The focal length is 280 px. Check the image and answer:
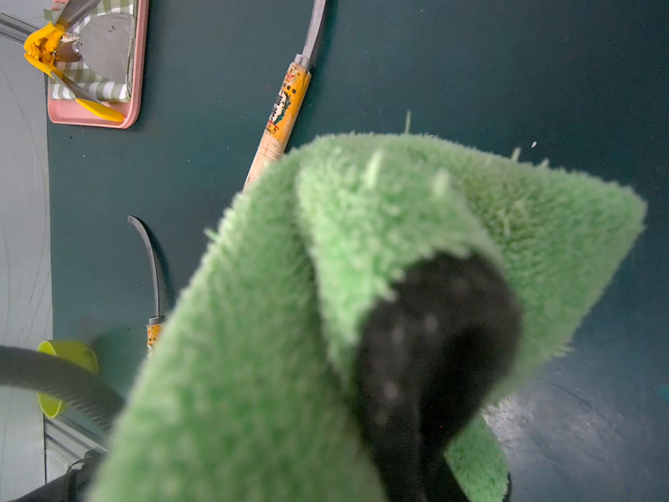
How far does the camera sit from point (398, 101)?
0.771 feet

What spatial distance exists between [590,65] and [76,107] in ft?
2.381

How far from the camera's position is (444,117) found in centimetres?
21.5

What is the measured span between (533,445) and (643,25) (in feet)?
0.864

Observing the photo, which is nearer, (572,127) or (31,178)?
(572,127)

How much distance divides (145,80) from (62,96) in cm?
24.1

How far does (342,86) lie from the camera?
10.40 inches

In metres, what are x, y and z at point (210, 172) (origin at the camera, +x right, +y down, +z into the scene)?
(-0.151, -0.091, 0.365)

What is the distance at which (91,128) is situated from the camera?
537 millimetres

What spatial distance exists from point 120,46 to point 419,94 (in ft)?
1.552

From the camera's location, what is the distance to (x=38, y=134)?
25.03 inches

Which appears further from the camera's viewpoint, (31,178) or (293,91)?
(31,178)

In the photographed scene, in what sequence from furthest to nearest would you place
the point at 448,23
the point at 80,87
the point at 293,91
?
the point at 80,87 > the point at 293,91 > the point at 448,23

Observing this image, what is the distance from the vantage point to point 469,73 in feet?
0.673

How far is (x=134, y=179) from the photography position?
461mm

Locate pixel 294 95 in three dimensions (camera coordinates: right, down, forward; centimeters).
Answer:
(-3.7, -14.0, 27.4)

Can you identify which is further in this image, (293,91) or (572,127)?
(293,91)

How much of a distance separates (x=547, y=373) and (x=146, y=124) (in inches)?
21.85

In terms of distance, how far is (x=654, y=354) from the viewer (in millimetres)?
150

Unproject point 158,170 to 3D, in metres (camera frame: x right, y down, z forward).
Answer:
(-0.247, -0.108, 0.426)

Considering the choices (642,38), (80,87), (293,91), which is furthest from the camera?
(80,87)

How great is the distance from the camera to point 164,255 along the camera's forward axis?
1.377 ft
